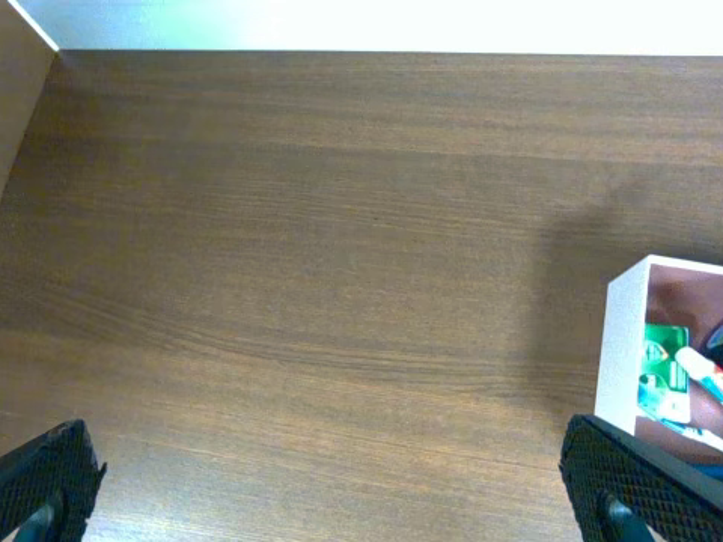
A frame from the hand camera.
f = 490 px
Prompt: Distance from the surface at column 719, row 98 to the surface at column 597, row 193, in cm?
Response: Around 18.5 cm.

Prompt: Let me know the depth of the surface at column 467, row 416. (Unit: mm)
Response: Looks like 496 mm.

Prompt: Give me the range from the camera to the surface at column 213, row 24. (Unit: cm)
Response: Its depth is about 63.8 cm.

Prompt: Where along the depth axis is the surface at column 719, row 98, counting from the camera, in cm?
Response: Its depth is about 57.4 cm.

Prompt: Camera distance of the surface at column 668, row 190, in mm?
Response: Depth: 548 mm.

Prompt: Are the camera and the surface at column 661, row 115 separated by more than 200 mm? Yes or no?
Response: yes

